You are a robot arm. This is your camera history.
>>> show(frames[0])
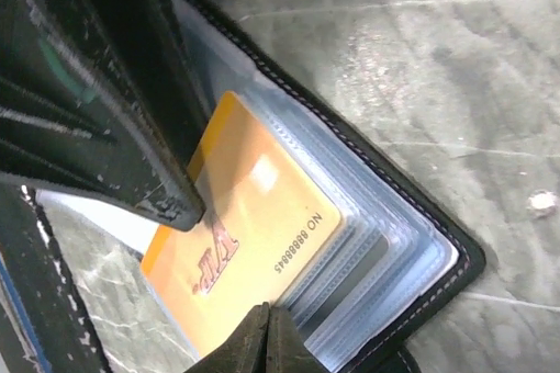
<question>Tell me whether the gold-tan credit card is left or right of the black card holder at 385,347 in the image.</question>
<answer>left</answer>
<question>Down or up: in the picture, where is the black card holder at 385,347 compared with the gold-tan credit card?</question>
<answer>down</answer>
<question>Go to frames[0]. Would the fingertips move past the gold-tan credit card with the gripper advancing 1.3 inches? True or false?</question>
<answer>true</answer>
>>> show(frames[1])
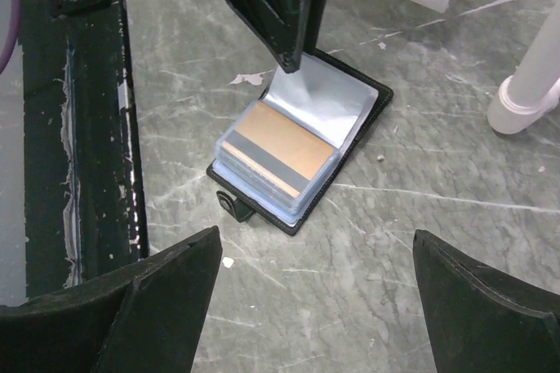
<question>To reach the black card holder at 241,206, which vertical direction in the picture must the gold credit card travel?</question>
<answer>down</answer>
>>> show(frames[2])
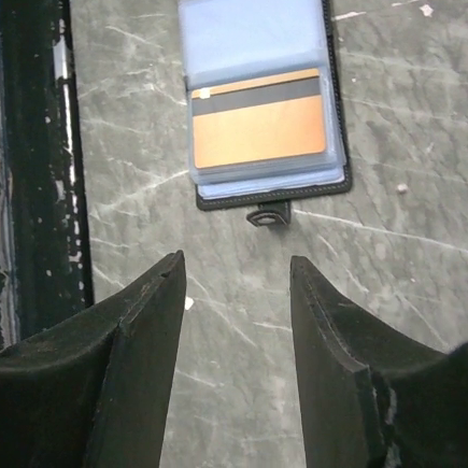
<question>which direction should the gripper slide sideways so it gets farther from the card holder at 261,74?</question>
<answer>left</answer>
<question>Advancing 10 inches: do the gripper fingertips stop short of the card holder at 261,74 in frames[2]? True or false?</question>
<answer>false</answer>
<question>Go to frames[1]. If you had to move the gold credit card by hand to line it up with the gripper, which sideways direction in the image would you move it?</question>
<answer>right</answer>
